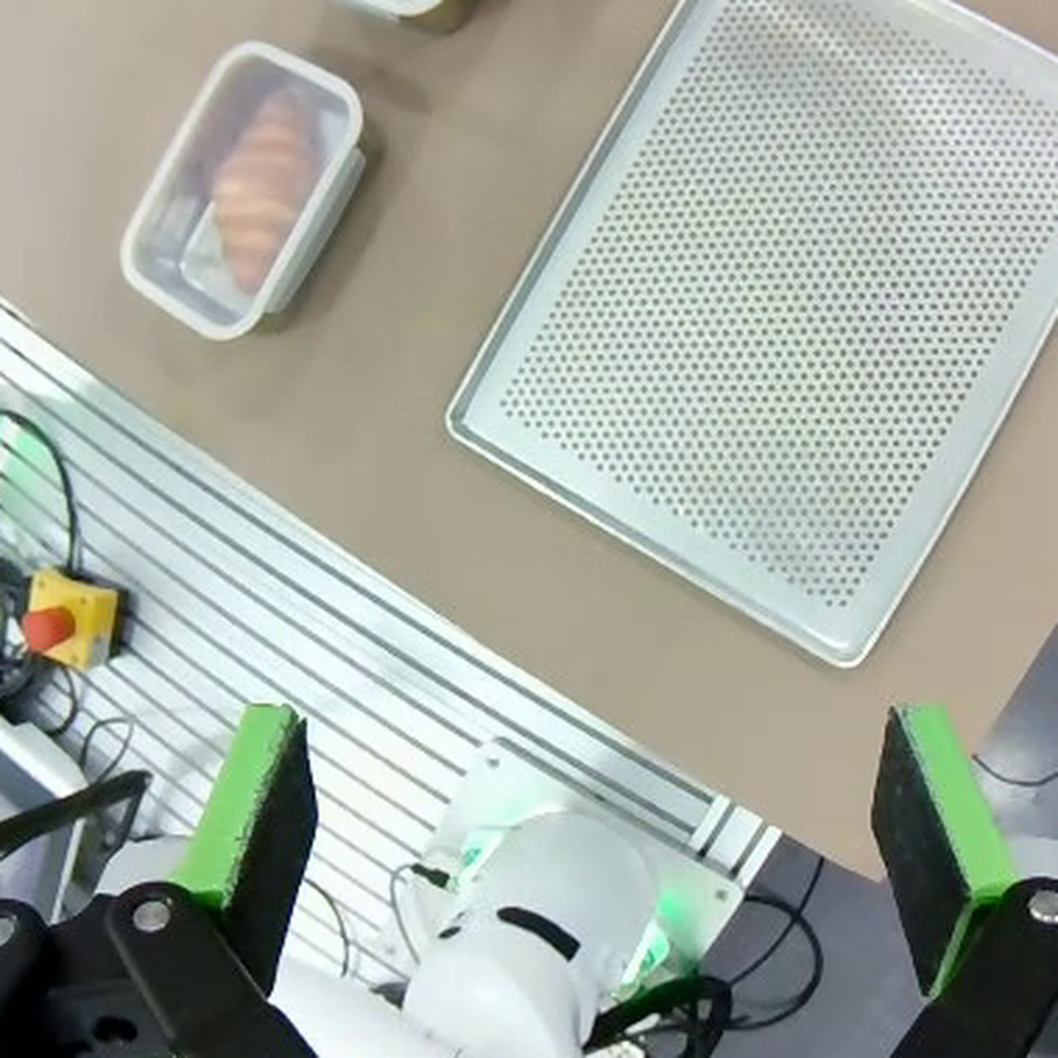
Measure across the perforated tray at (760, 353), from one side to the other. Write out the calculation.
True size ≈ 30.9 cm
Edge pixels: (587, 159), (1011, 398)
Size in the image = √((1011 - 587)² + (398 - 159)²) = 487 px
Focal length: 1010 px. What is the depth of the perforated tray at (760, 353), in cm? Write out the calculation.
Distance = focal length × true size / size in the image = 1010 × 30.9 / 487 = 64.1 cm
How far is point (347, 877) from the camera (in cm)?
82.8
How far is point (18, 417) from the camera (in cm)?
90.2
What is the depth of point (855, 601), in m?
0.601
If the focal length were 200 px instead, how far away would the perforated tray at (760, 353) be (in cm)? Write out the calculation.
Distance = focal length × true size / size in the image = 200 × 30.9 / 487 = 12.7 cm
